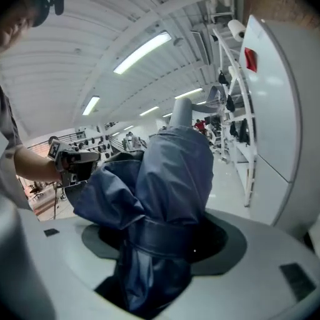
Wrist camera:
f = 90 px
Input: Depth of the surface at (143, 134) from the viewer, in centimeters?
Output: 523.0 centimeters.
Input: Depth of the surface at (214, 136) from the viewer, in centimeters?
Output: 275.2 centimeters.
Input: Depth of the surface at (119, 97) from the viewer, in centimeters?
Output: 298.9 centimeters.
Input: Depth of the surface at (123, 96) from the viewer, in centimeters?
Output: 301.5 centimeters.
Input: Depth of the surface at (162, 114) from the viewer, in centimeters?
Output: 509.7 centimeters.
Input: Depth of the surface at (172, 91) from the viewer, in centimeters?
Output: 363.0 centimeters.
